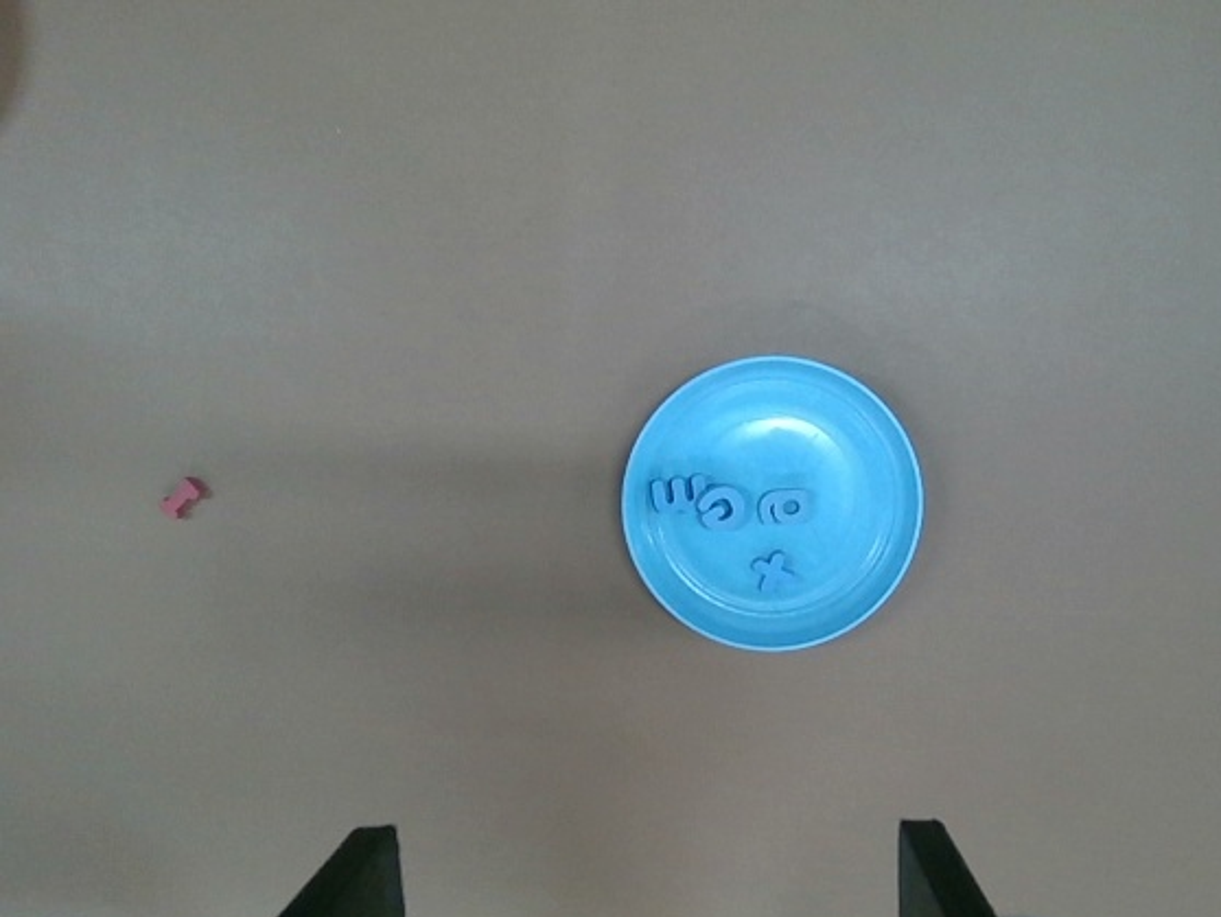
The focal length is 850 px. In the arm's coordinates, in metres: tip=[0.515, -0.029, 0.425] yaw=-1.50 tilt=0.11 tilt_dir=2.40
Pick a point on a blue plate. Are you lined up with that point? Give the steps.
Blue plate: at (771, 482)
Going straight down, the gripper lands at: (733, 497)
Error right in the picture ≈ 0.026 m
Error up in the picture ≈ 0.009 m
Picture right, in the arm's axes = (cos(yaw), sin(yaw)) = (cos(-1.50), sin(-1.50)) = (0.071, -0.997)
Picture up, in the arm's axes = (-sin(yaw), cos(yaw)) = (0.997, 0.071)
Move = error right · picture right + error up · picture up = 0.026 · (0.071, -0.997) + 0.009 · (0.997, 0.071) = (0.011, -0.025) m
Goal = tip + move = (0.515, -0.029) + (0.011, -0.025) = (0.526, -0.054) m
Length of the move = √(0.011² + (-0.025)²) = 0.027 m
Lined up (within 0.02 m)? 0.027 ≥ 0.02, so no
